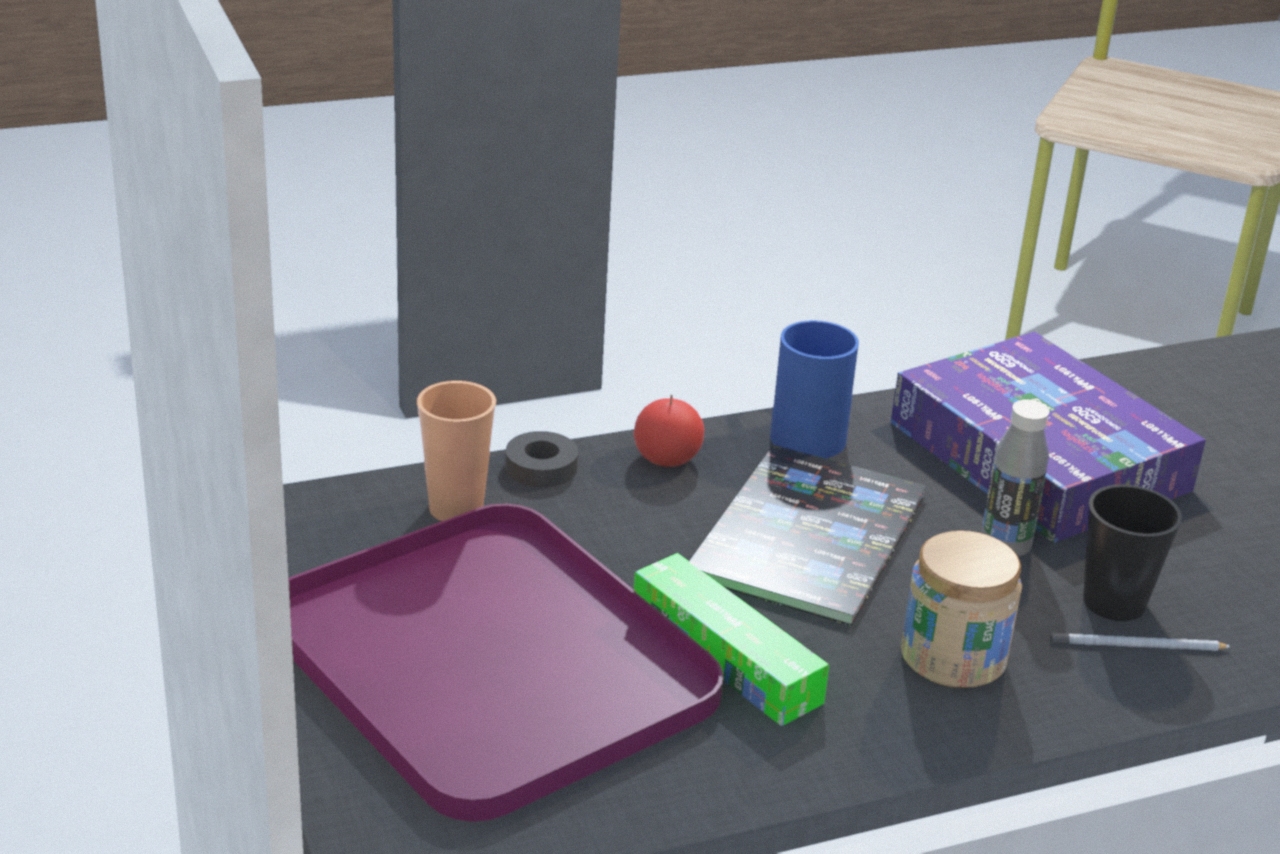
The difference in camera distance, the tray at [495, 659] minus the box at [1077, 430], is -24 centimeters.
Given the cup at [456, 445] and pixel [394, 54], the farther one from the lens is pixel [394, 54].
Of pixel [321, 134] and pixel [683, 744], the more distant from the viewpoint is pixel [321, 134].
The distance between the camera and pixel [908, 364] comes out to 360 centimeters.
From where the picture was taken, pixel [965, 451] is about 176 centimeters away.
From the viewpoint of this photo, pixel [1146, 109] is 353 centimeters away.
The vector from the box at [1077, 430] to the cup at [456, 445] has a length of 57 centimeters.
